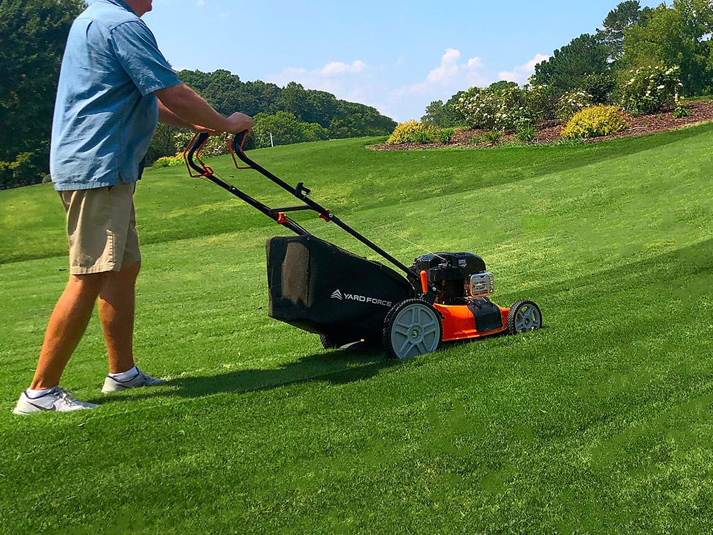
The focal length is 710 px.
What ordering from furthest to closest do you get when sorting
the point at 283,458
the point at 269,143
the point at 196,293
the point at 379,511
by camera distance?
the point at 269,143, the point at 196,293, the point at 283,458, the point at 379,511

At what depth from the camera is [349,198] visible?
18.0 meters

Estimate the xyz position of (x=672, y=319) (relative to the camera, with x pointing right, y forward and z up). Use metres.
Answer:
(2.06, 4.65, -0.34)

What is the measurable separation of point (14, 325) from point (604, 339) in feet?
16.8

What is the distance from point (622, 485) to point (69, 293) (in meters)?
2.51

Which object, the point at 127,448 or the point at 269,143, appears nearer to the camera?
the point at 127,448

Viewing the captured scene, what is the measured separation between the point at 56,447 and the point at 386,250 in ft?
25.2

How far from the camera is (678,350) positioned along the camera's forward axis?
3.94 m

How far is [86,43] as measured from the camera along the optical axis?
3.27m

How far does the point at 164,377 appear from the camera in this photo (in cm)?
426

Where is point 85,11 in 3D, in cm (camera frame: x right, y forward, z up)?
(-133, 349, 125)

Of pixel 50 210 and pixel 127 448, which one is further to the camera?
pixel 50 210

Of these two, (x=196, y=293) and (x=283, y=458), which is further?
(x=196, y=293)

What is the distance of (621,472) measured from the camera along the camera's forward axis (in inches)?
102

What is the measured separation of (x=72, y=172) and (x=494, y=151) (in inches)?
694

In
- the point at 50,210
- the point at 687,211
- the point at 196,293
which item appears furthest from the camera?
the point at 50,210

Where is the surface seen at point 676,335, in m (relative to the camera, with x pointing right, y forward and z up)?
(1.92, 4.26, -0.41)

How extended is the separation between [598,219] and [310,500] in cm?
883

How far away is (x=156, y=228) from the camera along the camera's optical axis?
16024mm

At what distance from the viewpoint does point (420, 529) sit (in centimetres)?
223

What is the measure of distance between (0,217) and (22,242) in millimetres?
2922

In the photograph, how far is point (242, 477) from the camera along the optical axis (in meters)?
2.62

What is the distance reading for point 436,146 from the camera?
22995 millimetres
